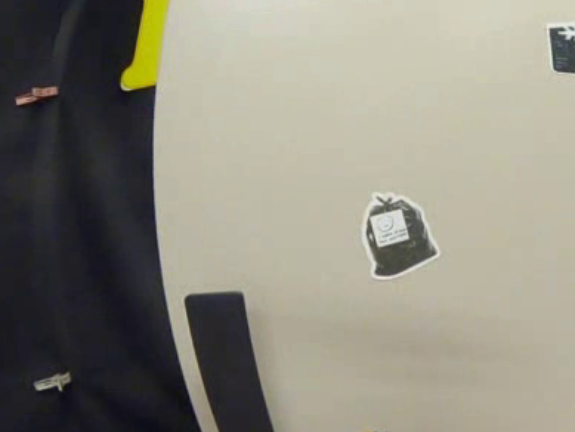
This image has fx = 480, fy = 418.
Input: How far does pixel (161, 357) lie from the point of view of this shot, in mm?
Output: It's 961 mm away.
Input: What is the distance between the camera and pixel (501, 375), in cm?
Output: 28.3 cm or so.
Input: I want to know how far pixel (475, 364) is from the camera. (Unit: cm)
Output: The camera is 28.3 cm from pixel (475, 364).
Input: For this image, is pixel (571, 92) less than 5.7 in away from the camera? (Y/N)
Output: N
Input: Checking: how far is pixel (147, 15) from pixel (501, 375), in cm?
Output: My estimate is 102.8 cm.
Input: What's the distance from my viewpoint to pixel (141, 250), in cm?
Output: Maybe 96.0 cm.
